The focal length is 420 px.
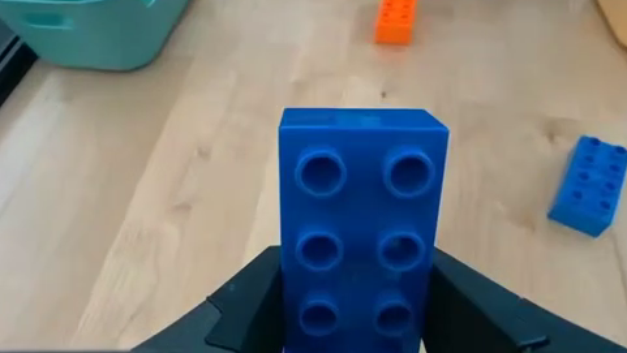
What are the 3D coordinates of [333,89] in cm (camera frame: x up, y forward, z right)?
(7.3, 35.9, 1.7)

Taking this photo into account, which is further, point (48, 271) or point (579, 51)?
point (579, 51)

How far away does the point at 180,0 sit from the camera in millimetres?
413

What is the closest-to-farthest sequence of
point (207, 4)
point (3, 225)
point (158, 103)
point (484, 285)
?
point (484, 285)
point (3, 225)
point (158, 103)
point (207, 4)

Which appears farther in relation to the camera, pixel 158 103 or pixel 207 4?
pixel 207 4

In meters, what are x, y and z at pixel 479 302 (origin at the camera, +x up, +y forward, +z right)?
(-0.022, 0.072, 0.029)

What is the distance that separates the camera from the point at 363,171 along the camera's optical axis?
7.9 cm

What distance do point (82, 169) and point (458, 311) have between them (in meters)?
0.32

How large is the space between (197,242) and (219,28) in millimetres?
232

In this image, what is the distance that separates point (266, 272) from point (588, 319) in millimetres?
234

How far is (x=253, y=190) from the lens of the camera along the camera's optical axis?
30.4cm

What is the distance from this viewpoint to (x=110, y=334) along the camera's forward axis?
9.78 inches

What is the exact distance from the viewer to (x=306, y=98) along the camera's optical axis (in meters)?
0.35

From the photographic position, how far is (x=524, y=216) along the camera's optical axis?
27.8 cm

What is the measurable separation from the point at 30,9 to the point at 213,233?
0.23 metres

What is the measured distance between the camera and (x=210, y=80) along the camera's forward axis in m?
0.37

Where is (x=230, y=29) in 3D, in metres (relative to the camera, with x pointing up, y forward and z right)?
(0.142, 0.414, -0.080)

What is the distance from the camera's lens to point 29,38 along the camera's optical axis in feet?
1.18

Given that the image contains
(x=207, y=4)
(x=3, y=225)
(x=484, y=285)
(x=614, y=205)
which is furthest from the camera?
(x=207, y=4)

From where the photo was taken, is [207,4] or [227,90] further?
[207,4]

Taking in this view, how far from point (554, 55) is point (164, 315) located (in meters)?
0.37

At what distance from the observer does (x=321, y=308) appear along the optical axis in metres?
0.09

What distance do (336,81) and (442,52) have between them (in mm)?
98
